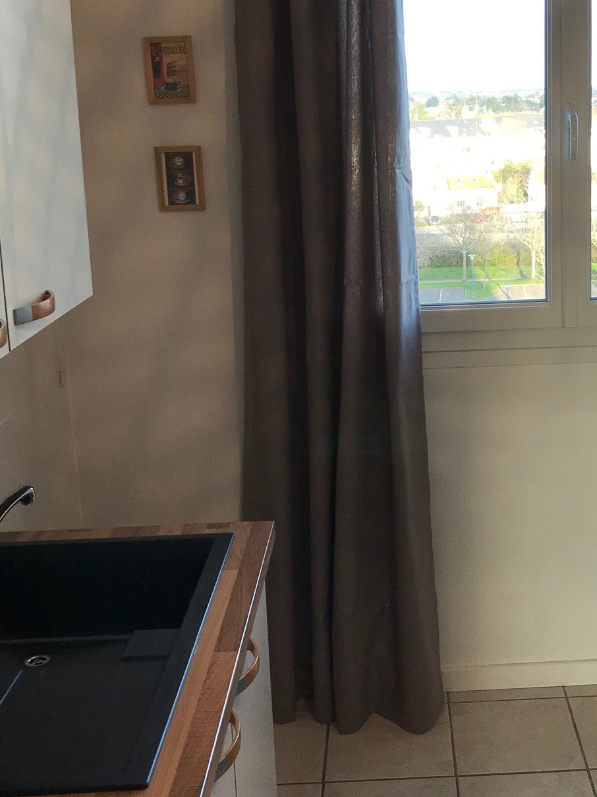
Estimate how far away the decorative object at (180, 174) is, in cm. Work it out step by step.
Endpoints: (180, 145), (180, 211)
Actual size ≈ 17.0 cm
Size in pixels = 211 - 145 = 66 px
Focal length ≈ 1080 px
Depth = focal length * actual size / size in pixels = 1080 * 17.0 / 66 = 278.2 cm
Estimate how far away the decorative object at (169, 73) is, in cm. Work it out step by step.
Endpoints: (170, 35), (170, 103)
Actual size ≈ 17.3 cm
Size in pixels = 103 - 35 = 68 px
Depth = focal length * actual size / size in pixels = 1080 * 17.3 / 68 = 274.8 cm
